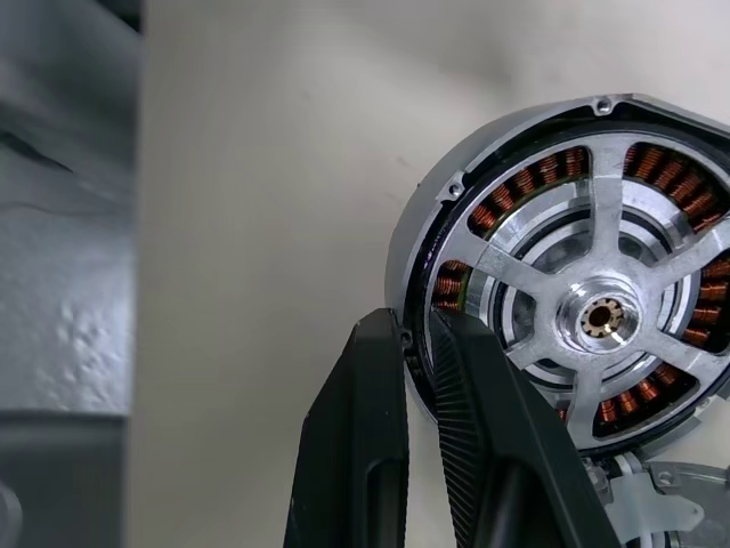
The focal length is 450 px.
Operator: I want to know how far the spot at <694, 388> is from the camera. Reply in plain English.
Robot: It's 0.101 meters away.
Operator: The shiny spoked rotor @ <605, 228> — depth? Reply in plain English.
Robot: It's about 0.088 meters away.
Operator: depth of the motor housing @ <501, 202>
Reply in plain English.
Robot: Roughly 0.092 meters.
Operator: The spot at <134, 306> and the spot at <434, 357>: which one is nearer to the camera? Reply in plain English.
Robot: The spot at <434, 357>, by the look of it.
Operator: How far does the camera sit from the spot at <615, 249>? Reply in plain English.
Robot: Depth: 0.089 meters.
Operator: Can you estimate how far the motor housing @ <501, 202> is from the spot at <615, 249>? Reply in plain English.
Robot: They're about 0.024 meters apart.
